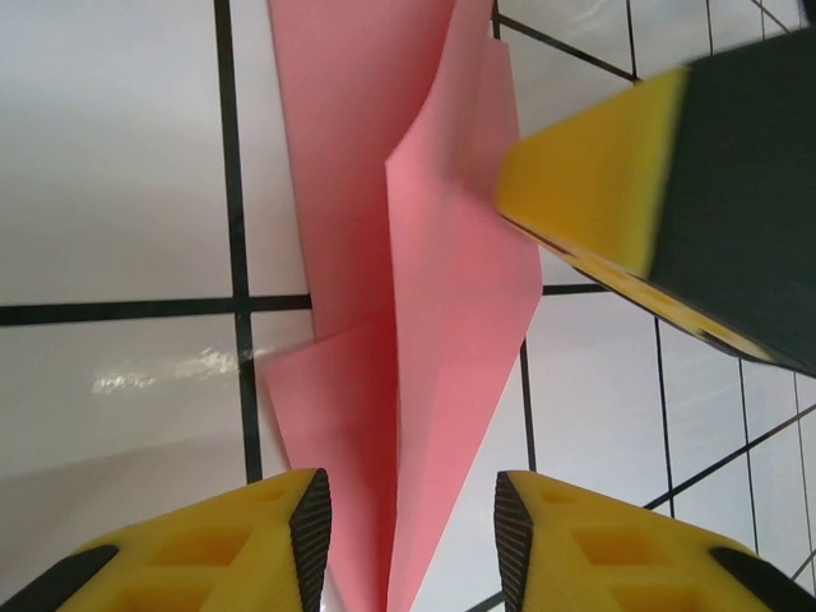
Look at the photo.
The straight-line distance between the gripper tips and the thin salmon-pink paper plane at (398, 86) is 0.117 meters.
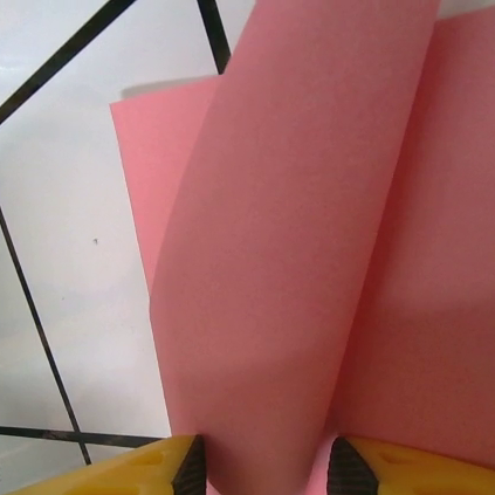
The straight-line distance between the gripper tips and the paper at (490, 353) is 0.047 meters.
